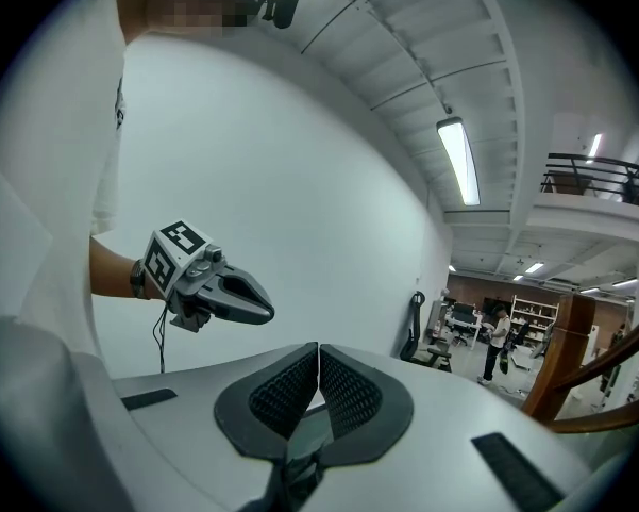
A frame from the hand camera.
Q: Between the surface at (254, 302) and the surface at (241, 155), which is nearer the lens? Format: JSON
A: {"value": "surface at (254, 302)"}
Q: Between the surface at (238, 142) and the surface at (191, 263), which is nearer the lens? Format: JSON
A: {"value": "surface at (191, 263)"}
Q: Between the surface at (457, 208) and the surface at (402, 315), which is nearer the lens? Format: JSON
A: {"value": "surface at (402, 315)"}
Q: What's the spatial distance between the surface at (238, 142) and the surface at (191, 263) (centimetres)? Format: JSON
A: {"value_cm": 66.0}
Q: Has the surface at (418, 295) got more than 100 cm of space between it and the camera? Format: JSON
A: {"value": true}
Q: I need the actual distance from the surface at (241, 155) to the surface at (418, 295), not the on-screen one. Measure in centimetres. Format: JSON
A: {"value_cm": 201.1}
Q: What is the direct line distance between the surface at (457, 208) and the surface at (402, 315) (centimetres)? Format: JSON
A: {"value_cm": 200.9}
